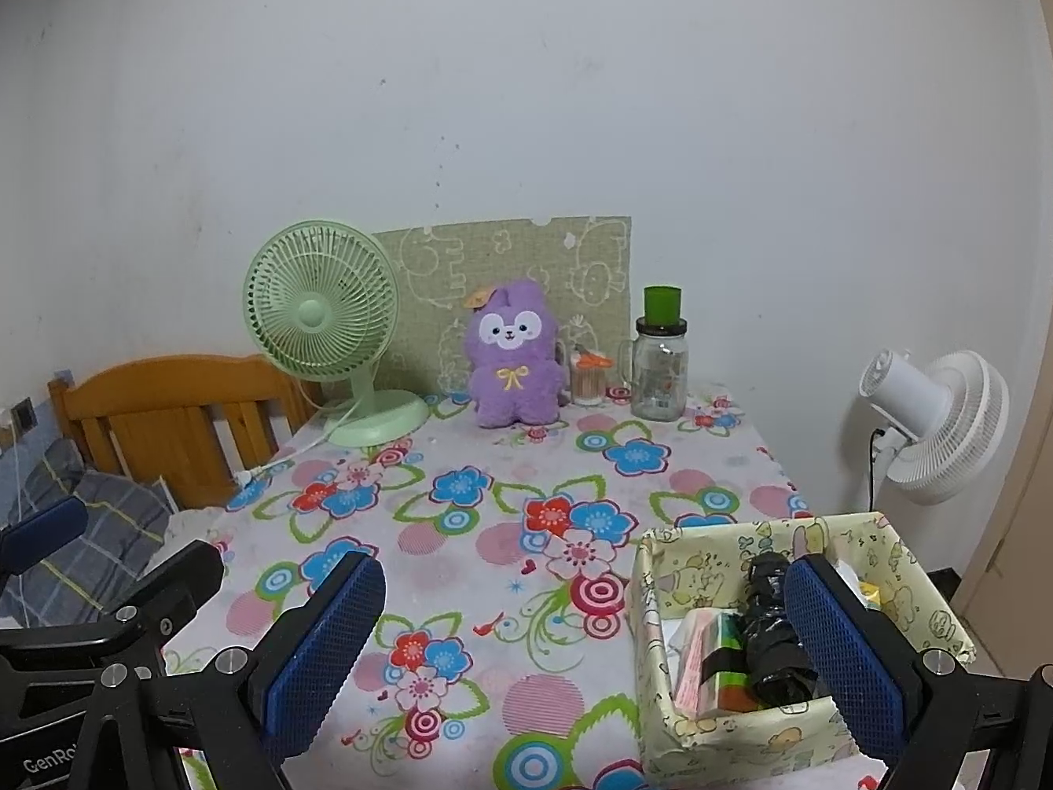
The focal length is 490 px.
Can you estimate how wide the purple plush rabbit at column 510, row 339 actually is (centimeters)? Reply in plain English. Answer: Somewhere near 13 centimeters.
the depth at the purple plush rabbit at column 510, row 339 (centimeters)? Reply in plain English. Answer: The depth is 69 centimeters.
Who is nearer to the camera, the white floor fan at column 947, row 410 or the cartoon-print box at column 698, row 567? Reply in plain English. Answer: The cartoon-print box is nearer.
